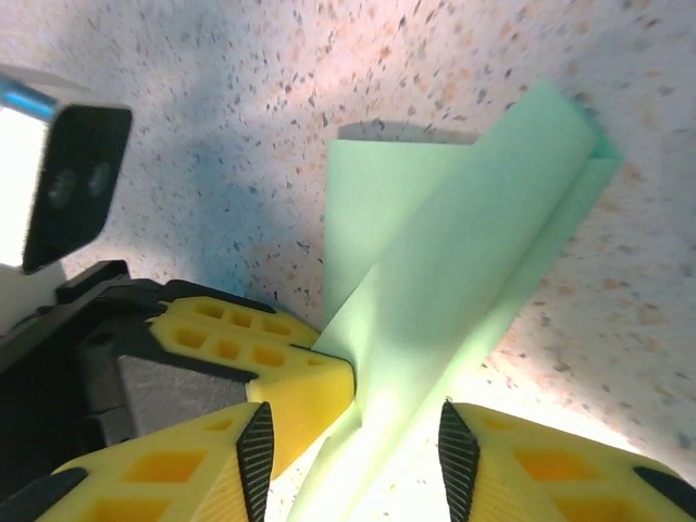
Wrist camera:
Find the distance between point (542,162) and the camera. 0.093 metres
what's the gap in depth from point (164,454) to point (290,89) 0.075 metres
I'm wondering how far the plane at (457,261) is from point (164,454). 0.077 metres
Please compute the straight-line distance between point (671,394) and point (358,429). 0.085 metres
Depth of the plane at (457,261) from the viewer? 0.108 metres
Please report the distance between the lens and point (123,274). 0.173 metres
